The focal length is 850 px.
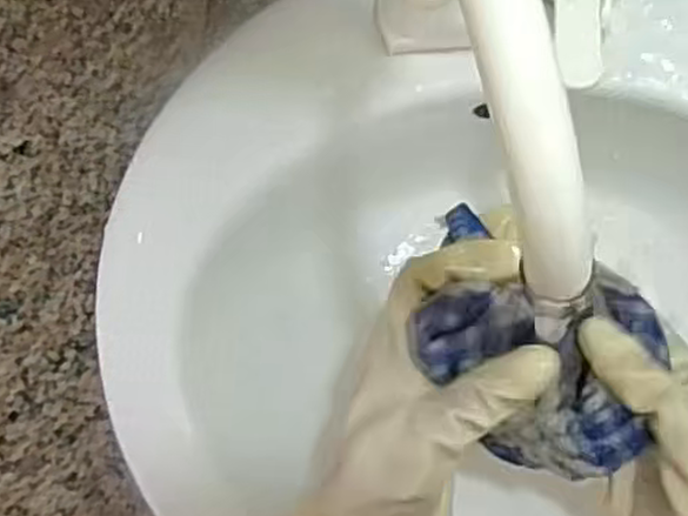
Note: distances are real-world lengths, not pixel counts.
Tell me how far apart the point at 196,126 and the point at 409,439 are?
251mm

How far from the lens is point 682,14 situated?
488 mm

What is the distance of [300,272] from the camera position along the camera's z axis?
1.949 ft

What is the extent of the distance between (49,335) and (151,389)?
75 millimetres

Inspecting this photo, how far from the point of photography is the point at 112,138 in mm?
554

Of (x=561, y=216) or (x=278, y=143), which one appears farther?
(x=278, y=143)

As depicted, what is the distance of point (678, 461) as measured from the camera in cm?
40.2

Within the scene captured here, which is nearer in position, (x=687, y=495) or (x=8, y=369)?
(x=687, y=495)

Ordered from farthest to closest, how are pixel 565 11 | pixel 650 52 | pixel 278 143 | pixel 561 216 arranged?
pixel 278 143
pixel 650 52
pixel 565 11
pixel 561 216

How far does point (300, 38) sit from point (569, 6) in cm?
20.2

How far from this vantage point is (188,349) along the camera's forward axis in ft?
1.807

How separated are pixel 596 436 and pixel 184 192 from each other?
11.19 inches

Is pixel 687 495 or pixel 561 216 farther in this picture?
pixel 687 495

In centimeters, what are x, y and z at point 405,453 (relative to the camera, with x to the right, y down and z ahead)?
(2.8, 8.5, 39.2)

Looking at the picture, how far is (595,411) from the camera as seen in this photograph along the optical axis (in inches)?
16.75

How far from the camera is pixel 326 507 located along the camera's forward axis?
38.4 cm

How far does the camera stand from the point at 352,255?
0.608 m

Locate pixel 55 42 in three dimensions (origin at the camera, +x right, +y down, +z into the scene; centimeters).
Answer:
(-19.0, -14.4, 55.6)

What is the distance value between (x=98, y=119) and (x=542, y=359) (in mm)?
333

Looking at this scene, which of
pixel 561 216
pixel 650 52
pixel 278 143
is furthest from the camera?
pixel 278 143

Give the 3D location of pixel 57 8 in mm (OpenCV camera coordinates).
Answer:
(-190, -167, 555)

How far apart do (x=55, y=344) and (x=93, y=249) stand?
0.209 feet

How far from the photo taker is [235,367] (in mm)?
578
